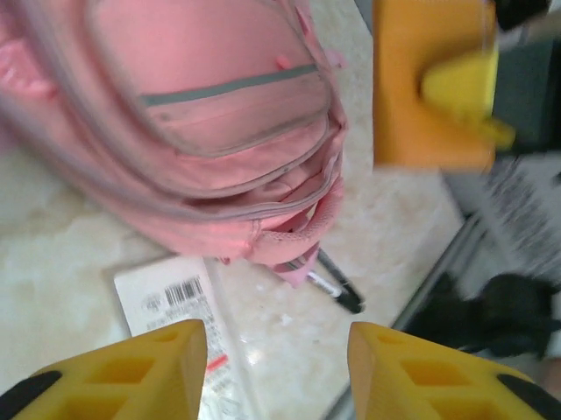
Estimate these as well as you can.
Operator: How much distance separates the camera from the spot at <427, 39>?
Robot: 20.0 cm.
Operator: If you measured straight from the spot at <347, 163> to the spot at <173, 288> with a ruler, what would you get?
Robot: 30.0 cm.
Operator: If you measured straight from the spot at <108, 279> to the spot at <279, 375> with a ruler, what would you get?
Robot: 17.5 cm.
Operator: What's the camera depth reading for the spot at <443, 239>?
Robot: 58.7 cm.
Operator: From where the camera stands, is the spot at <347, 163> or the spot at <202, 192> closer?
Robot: The spot at <202, 192>.
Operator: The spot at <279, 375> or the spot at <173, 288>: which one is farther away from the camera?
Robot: The spot at <279, 375>.
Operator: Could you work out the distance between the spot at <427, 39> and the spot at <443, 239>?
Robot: 46.0 cm.
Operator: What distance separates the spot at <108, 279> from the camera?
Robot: 25.0 cm.
